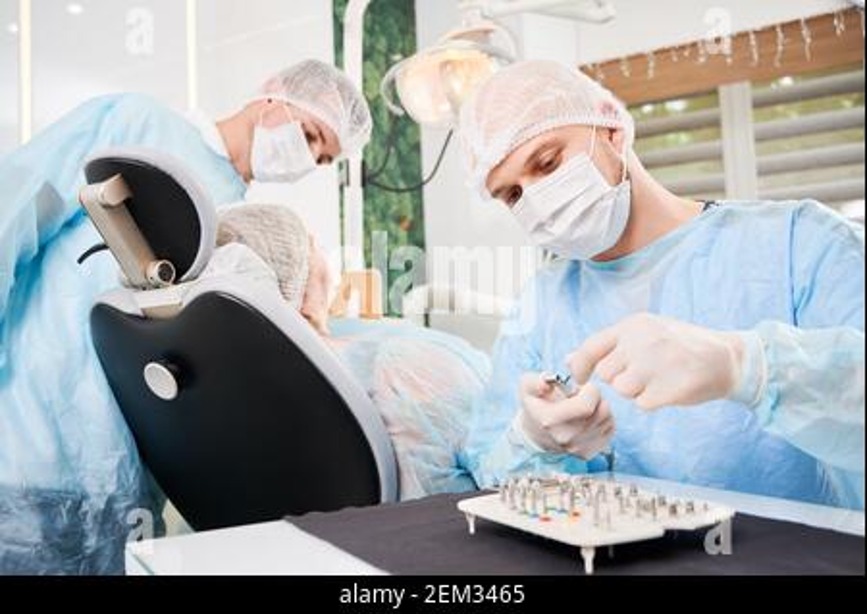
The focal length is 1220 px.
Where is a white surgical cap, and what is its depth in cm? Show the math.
Pixel: (532, 112)
Edge pixels: (461, 133), (607, 91)
Size in the image = sqrt((607 - 461)^2 + (133 - 91)^2) = 152 px
Actual size: about 18.3 cm
Depth = focal length * actual size / size in the image = 1220 * 18.3 / 152 = 146.9 cm
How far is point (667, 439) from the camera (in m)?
1.39
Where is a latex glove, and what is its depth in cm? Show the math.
Pixel: (661, 362)
Edge pixels: (569, 357), (742, 366)
Size in the image = sqrt((742 - 569)^2 + (366 - 357)^2) = 173 px
Actual size: about 16.3 cm
Depth = focal length * actual size / size in the image = 1220 * 16.3 / 173 = 114.9 cm
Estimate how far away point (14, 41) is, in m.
1.65
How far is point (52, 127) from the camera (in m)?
1.65
